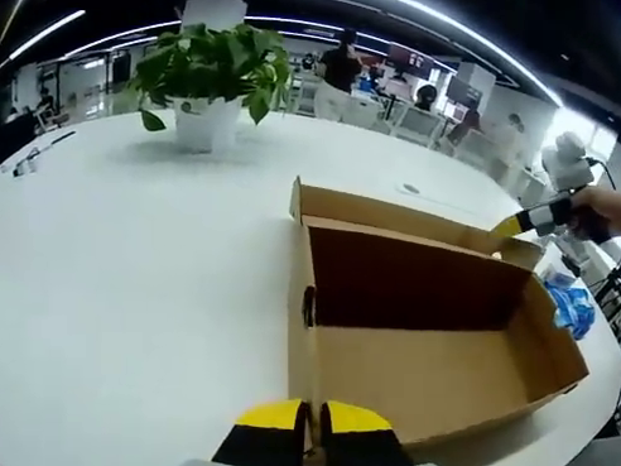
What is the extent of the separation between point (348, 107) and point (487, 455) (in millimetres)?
2966

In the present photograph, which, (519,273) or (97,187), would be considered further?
(97,187)

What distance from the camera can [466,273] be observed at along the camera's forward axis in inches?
8.87

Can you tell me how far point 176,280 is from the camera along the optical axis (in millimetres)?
246

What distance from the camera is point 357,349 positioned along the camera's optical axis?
0.215 meters

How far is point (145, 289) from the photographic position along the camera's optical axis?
0.748 ft

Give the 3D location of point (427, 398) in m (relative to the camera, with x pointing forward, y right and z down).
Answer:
(0.179, 0.101, 0.137)

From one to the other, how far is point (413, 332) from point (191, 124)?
21.17 inches

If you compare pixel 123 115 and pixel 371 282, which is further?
pixel 123 115

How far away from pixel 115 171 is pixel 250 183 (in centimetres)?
29.8

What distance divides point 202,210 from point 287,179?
176mm

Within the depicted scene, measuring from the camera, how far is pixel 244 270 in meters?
0.277

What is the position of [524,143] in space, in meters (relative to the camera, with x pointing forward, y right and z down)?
(3.336, 3.644, -1.775)

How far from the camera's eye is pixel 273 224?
1.167ft

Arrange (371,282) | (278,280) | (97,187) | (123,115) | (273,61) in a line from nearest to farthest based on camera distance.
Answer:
1. (371,282)
2. (278,280)
3. (97,187)
4. (273,61)
5. (123,115)

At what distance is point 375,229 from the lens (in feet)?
1.206

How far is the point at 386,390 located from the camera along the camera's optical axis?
0.597 ft
